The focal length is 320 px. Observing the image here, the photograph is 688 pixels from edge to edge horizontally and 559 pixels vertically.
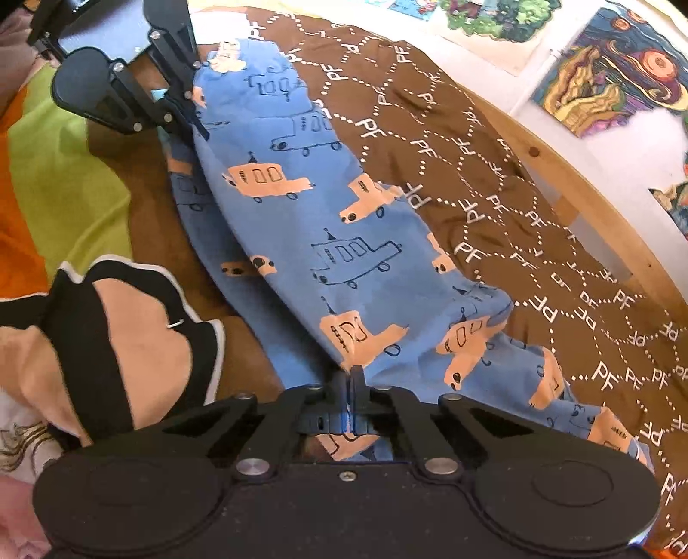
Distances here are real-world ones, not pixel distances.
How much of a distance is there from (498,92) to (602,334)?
53.0cm

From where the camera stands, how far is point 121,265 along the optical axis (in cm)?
14.7

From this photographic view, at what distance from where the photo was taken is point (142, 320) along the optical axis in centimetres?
13.5

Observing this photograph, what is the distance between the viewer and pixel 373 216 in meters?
0.281

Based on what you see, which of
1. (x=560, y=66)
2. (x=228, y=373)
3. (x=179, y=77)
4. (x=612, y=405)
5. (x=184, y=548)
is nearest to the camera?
(x=184, y=548)

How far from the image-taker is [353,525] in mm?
41

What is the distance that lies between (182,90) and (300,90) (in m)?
0.153

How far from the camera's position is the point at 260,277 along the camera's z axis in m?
0.197

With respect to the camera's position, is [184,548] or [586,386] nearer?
[184,548]

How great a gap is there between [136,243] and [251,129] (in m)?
0.180

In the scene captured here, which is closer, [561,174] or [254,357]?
[254,357]

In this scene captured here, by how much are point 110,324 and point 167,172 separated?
163 millimetres

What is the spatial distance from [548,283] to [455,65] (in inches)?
22.22

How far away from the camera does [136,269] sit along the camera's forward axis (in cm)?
15.4

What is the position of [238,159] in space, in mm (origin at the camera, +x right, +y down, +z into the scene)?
(-102, -128, 268)

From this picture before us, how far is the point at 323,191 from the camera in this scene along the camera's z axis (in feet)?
0.950

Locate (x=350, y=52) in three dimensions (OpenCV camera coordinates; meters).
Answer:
(0.003, -0.365, 0.377)

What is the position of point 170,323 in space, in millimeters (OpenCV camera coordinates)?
(-95, 14, 154)

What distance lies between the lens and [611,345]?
0.283 m

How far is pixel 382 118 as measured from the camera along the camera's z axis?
0.374 m

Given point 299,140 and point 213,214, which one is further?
point 299,140

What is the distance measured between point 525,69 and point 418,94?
29.6 centimetres

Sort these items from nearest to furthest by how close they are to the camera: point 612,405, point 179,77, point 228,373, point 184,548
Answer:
point 184,548
point 228,373
point 179,77
point 612,405
